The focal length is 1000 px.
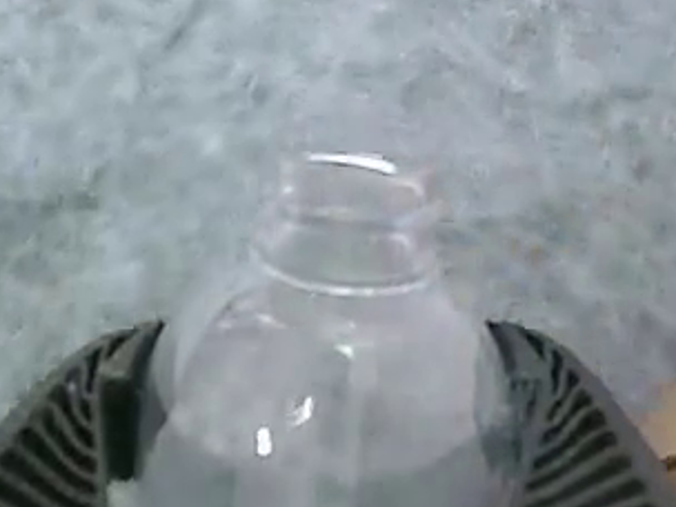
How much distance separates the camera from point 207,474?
0.124m

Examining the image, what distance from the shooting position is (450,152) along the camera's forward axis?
0.854 feet

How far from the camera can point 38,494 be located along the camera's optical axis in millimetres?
101

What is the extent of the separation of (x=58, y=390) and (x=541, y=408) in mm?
57

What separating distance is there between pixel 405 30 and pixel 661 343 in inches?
4.21

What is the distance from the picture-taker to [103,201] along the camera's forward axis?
0.232m

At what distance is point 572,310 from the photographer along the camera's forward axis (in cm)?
25.1

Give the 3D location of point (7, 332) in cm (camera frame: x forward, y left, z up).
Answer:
(21.6, 7.0, -1.7)

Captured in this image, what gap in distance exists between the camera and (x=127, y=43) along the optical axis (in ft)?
0.820

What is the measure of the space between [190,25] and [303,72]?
0.103 feet

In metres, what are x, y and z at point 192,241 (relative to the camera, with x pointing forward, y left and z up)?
(0.233, 0.034, 0.003)

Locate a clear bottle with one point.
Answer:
(327, 365)

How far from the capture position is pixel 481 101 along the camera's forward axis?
0.269 m

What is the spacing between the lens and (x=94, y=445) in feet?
0.369

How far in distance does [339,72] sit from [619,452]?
0.171 metres
